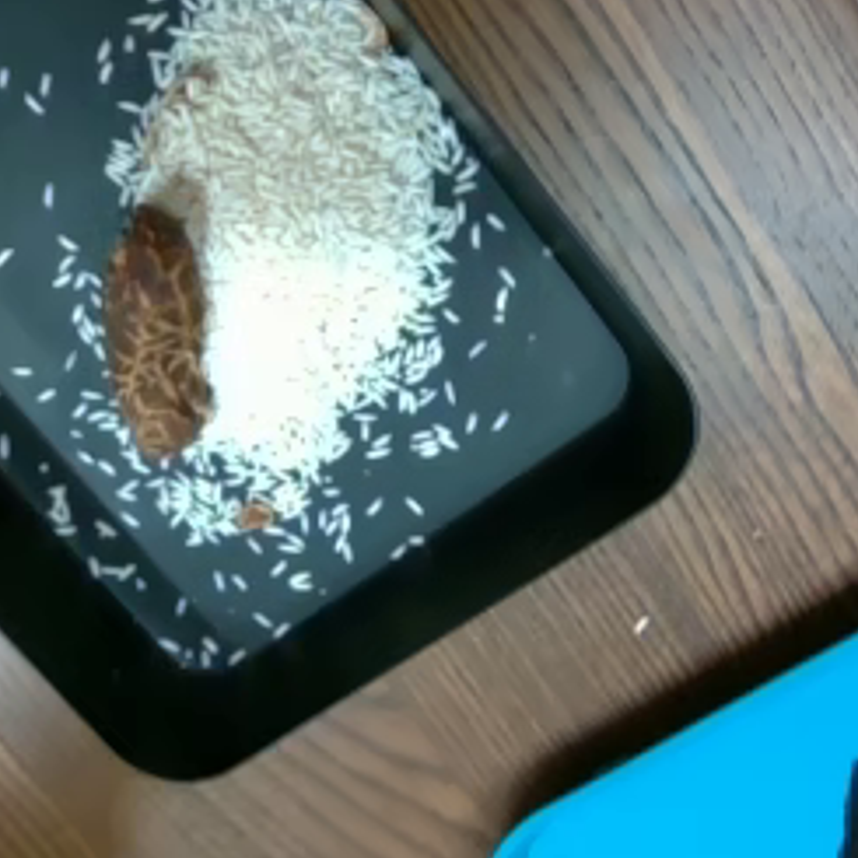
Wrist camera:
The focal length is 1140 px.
Teleop here, how wide is the brown food scrap located at (152, 285) so I can set the jaws? Answer: 25 millimetres
